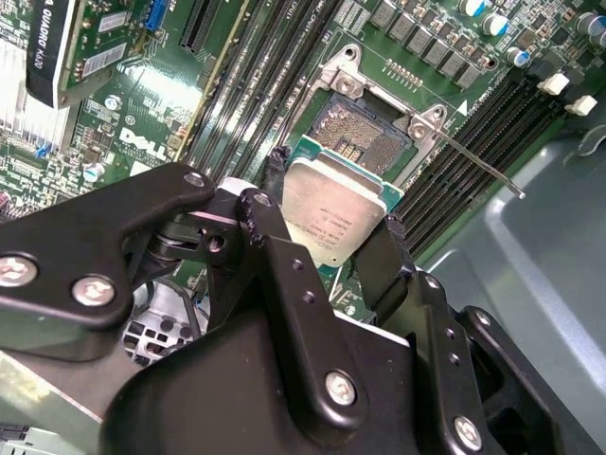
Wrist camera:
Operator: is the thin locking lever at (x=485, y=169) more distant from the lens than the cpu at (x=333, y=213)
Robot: Yes
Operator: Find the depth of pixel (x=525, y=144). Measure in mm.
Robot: 201 millimetres
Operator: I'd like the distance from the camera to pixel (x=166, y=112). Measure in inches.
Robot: 7.8 inches
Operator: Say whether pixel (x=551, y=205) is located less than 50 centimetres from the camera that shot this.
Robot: Yes
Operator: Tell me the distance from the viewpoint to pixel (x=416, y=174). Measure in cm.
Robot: 21.7 centimetres
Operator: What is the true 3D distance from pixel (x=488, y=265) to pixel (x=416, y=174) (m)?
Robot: 0.065 metres
